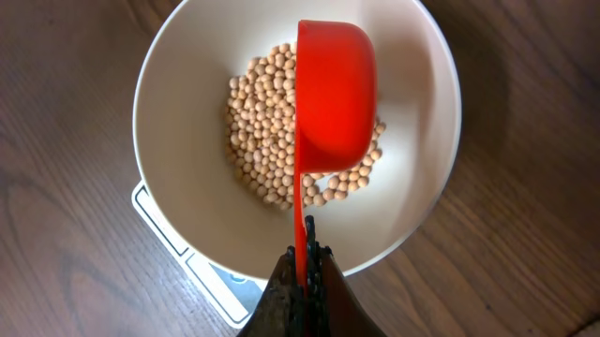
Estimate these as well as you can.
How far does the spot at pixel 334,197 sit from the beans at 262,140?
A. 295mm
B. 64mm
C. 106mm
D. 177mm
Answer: B.
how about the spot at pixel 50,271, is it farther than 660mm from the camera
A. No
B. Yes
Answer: A.
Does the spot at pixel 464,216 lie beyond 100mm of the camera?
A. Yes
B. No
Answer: A.
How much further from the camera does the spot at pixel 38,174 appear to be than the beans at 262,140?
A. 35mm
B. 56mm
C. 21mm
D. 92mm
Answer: D.
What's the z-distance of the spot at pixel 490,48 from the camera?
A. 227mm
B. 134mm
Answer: A.
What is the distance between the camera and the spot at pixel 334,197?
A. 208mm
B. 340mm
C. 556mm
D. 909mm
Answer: A.
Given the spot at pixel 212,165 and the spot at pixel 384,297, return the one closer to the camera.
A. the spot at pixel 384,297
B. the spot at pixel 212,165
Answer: B.
